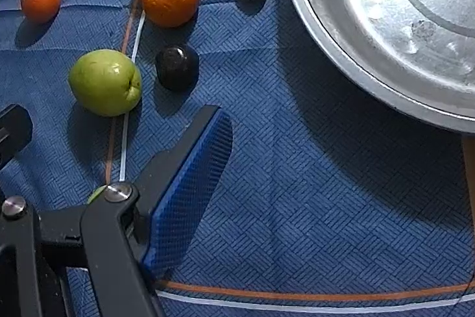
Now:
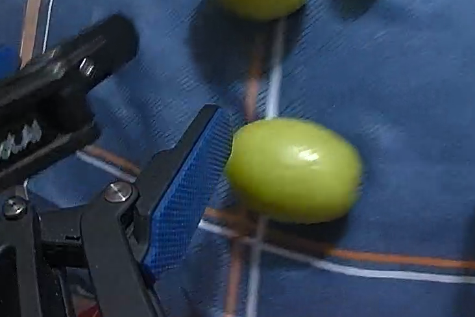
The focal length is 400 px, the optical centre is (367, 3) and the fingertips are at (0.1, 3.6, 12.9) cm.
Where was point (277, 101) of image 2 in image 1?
[124, 175]
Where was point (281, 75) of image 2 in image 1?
[126, 157]
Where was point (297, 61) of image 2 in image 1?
[136, 146]
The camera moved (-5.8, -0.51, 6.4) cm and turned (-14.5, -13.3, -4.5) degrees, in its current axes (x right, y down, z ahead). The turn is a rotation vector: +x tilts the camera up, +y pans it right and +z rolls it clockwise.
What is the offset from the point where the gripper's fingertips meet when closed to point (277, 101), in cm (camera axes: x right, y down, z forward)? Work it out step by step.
Same point in image 1: (124, 175)
Lens distortion: too large to triangulate
Depth by eye: about 16.6 cm
Right of the camera: about -3.9 cm
Down from the camera: about 4.2 cm
From the fingertips = (right, down, depth) - fingertips = (-3.9, 4.2, 16.6) - (0.1, 3.6, 12.9) = (-4.0, 0.6, 3.7) cm
Is that point where the fingertips would close? no
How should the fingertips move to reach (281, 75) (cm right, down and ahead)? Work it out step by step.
Same point in image 1: (126, 157)
Lens distortion: too large to triangulate
Depth by eye: about 16.8 cm
Right of the camera = (x - centre x) * depth / focal length = (281 - 367) * 16.8 / 400 = -3.6 cm
Down from the camera = (y - centre y) * depth / focal length = (75 - 3) * 16.8 / 400 = 3.0 cm
From the fingertips = (right, down, depth) - fingertips = (-3.6, 3.0, 16.8) - (0.1, 3.6, 12.9) = (-3.7, -0.6, 3.9) cm
Is that point where the fingertips would close? no
